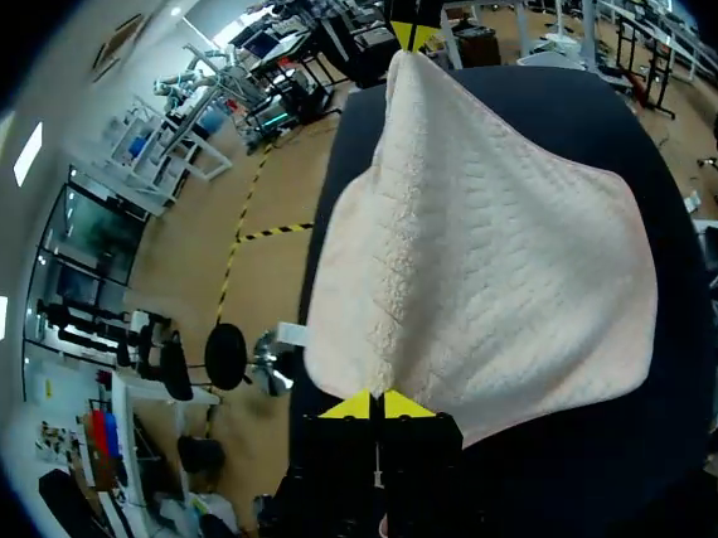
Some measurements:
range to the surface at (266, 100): 72.9 in
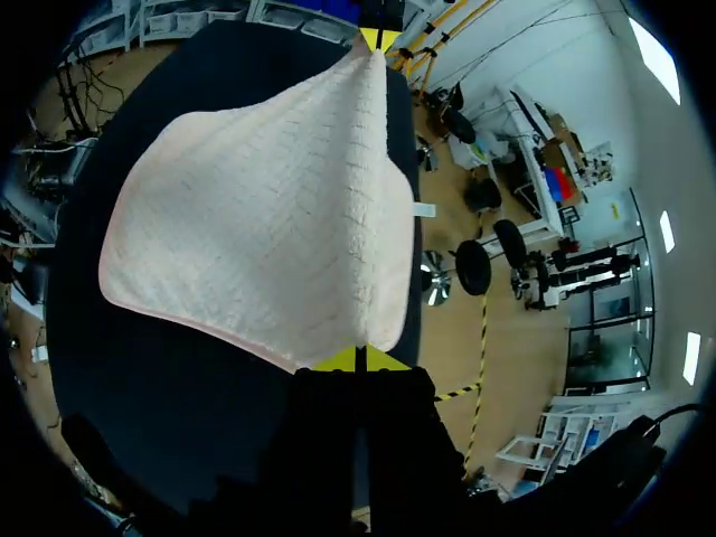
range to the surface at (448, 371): 52.5 in
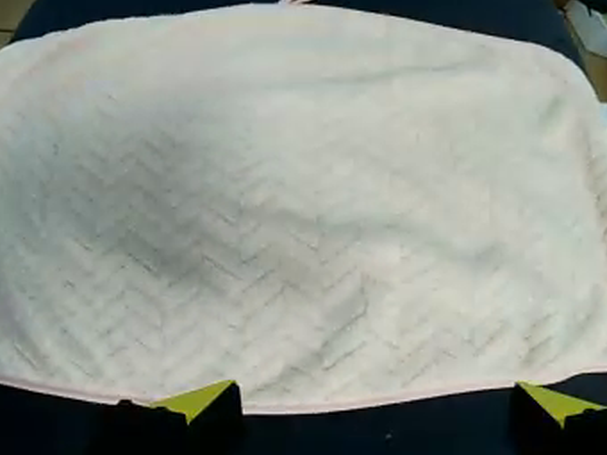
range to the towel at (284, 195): 9.9 in
